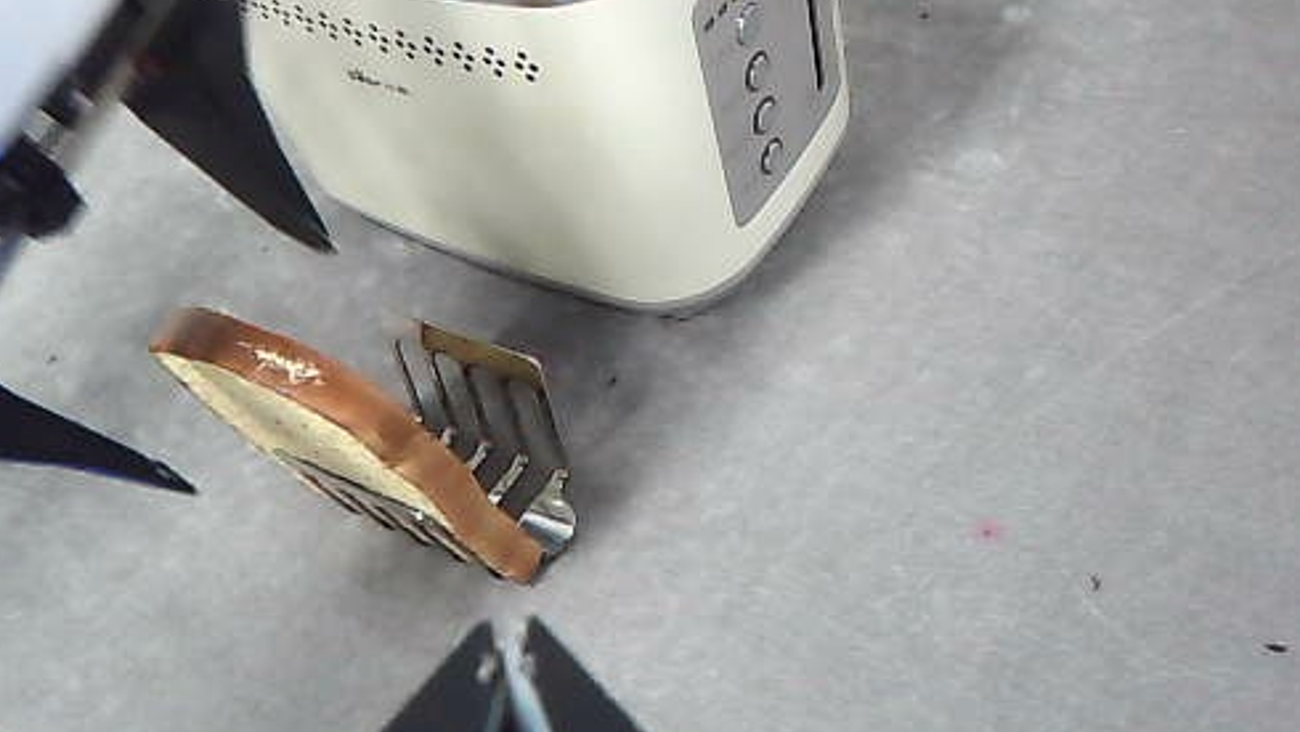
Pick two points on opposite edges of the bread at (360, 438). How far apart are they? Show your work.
True span ≈ 13.4 cm
Edges: (160, 333), (510, 517)
Span in the image = sqrt((510 - 160)^2 + (517 - 333)^2) = 395 px
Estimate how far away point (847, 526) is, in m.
0.43
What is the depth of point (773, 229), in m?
0.48
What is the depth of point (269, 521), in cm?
51.3
